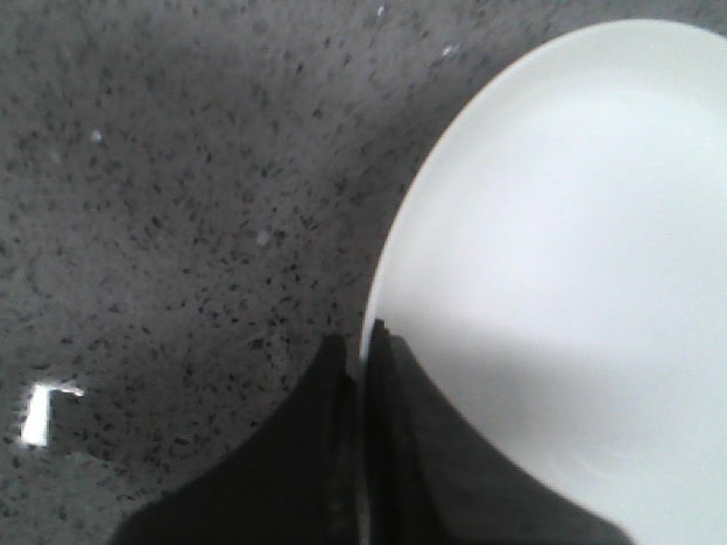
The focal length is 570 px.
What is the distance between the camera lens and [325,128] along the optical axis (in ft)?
0.535

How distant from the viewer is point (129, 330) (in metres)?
0.150

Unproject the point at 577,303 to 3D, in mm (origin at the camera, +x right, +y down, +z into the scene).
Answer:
(64, 9, 172)

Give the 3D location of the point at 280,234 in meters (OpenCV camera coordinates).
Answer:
(-0.023, -0.011, 0.159)

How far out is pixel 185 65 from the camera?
0.155 m

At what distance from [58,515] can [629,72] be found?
19.5cm

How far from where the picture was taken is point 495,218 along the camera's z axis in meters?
0.164

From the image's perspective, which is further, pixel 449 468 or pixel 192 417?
pixel 192 417

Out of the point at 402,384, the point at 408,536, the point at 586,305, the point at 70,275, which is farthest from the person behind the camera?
the point at 586,305

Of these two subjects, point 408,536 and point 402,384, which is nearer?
point 408,536

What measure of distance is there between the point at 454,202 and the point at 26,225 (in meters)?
0.112

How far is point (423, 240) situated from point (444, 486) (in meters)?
0.095

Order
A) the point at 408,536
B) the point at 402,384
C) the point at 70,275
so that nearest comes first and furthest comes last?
1. the point at 408,536
2. the point at 402,384
3. the point at 70,275

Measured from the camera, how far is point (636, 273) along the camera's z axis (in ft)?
0.577

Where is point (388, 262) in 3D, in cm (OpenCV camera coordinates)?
(0.7, -0.3, 15.2)

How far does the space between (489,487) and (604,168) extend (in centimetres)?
13.1

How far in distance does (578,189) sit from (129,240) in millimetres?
128

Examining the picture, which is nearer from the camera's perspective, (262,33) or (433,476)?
(433,476)

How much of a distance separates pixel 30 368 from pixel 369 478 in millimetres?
93

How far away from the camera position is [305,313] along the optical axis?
0.160 metres

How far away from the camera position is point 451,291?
0.160 metres

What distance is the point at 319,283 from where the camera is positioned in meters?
0.161

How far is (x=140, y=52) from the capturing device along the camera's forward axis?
152mm
